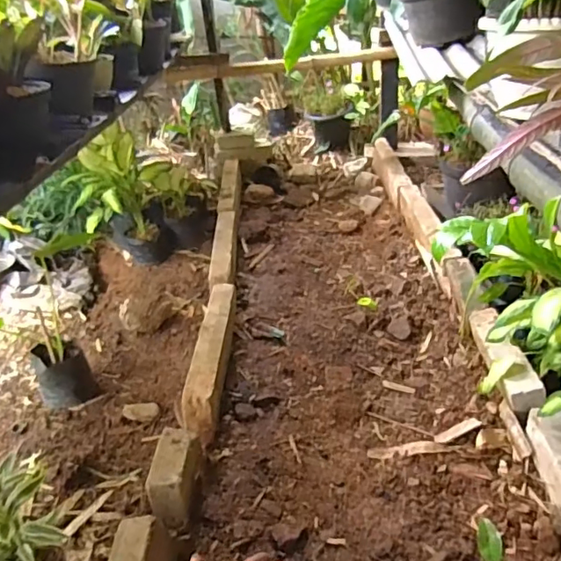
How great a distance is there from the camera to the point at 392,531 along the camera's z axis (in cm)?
109.9

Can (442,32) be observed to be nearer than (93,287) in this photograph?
Yes

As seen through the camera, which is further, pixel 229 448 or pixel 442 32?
pixel 442 32

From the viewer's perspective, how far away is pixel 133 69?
1.764 meters

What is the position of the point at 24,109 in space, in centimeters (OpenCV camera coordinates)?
(-54.4, -36.3, 114.1)

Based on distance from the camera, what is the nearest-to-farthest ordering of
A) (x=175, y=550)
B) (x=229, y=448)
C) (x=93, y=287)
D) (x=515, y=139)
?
(x=515, y=139) → (x=175, y=550) → (x=229, y=448) → (x=93, y=287)

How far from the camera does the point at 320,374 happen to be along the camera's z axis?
155.2 centimetres

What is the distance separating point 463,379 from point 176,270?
123.5 centimetres

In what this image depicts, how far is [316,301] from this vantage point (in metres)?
1.863

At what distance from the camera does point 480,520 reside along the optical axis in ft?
3.549

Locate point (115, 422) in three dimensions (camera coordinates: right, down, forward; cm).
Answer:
(-44.3, 38.2, 144.5)

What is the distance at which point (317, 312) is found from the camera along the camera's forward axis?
5.921ft

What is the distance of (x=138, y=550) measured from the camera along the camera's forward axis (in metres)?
0.962

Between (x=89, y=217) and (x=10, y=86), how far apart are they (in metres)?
1.052

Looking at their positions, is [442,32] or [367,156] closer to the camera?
[442,32]

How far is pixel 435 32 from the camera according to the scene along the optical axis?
1.585 m

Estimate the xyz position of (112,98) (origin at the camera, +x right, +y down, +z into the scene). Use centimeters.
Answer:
(-46.2, -49.9, 147.5)

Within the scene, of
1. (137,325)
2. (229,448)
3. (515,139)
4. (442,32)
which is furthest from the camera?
(137,325)

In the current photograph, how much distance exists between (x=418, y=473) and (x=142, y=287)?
130.6 centimetres

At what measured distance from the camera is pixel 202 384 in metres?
1.330

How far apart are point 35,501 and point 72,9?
1.164 meters

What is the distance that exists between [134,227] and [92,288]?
324 millimetres

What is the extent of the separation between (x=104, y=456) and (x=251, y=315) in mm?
656
